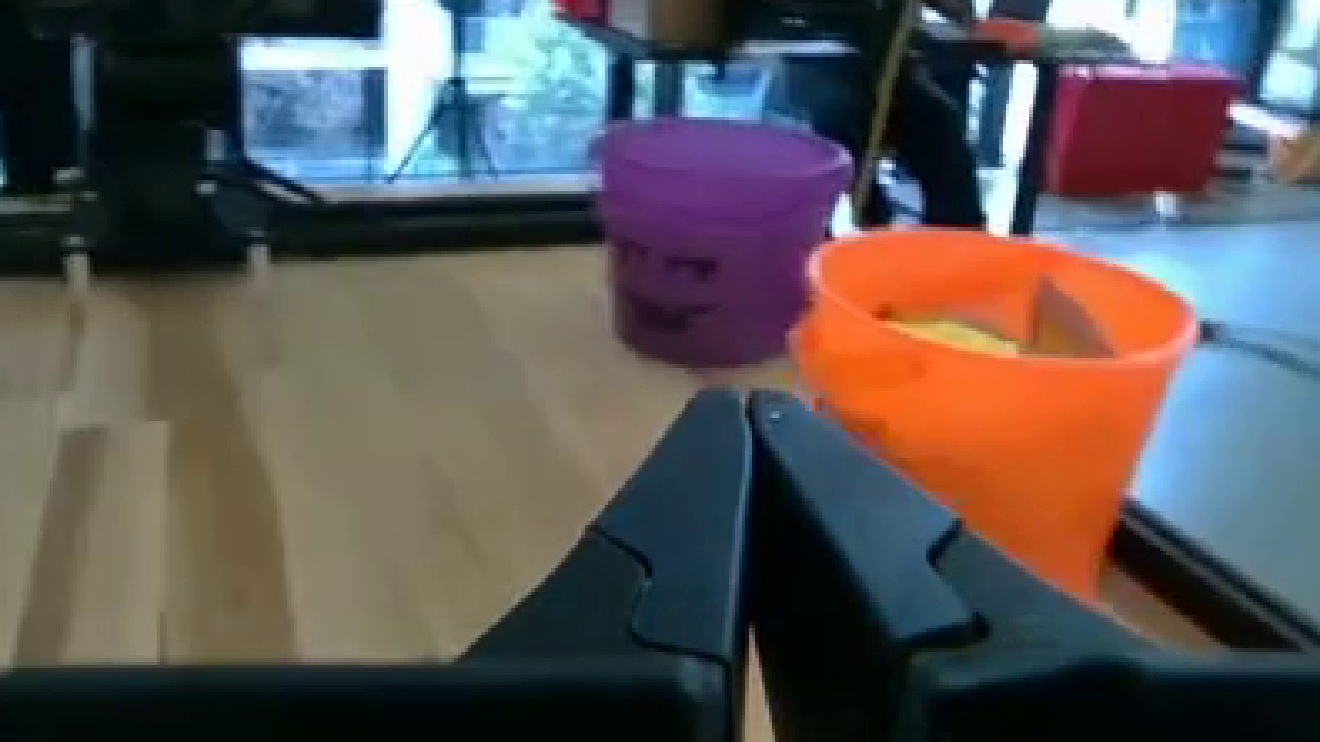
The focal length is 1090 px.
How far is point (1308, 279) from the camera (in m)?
3.65
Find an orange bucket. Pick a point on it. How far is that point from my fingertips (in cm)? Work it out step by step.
Where the fingertips would meet: pixel (760, 435), depth ≈ 10.9 cm
Orange bucket: pixel (1014, 432), depth ≈ 36.2 cm
Ahead = object depth - fingertip depth = 36.2 - 10.9 = 25.3 cm
Right of the fingertips ≈ 11.0 cm
Down from the fingertips ≈ 4.2 cm
Straight-line distance = sqrt(ahead^2 + right^2 + down^2) = sqrt(25.3^2 + 11.0^2 + 4.2^2) = 27.9 cm
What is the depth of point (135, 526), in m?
0.43
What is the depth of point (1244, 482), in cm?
231.6
